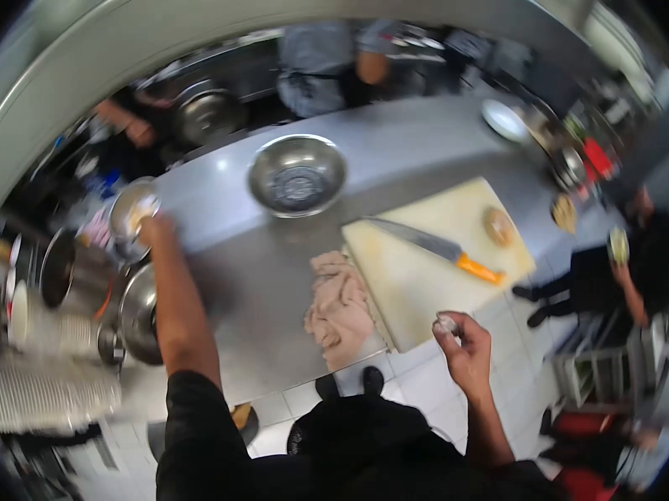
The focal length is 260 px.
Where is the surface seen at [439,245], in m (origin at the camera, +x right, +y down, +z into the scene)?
(0.237, -0.011, 0.543)

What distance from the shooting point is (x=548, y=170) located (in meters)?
0.739

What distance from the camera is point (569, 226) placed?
630 mm

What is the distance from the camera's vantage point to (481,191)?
2.045 ft

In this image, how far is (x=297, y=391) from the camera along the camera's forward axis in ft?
3.909

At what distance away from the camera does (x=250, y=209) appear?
65.0cm

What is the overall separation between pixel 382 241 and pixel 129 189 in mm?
656

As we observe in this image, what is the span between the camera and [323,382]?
120.4 centimetres

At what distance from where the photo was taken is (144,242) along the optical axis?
0.394 meters

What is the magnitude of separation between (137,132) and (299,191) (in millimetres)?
796

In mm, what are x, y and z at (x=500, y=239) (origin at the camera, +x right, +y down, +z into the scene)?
(403, -29, 531)

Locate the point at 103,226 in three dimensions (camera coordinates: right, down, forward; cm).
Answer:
(-75.2, -8.2, 58.0)

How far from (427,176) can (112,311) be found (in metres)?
0.876

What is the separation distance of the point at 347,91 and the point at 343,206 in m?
0.405

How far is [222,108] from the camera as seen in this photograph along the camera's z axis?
1091 millimetres

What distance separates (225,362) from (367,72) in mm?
827

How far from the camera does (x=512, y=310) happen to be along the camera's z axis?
135.9 centimetres

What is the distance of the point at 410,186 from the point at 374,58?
1.267ft
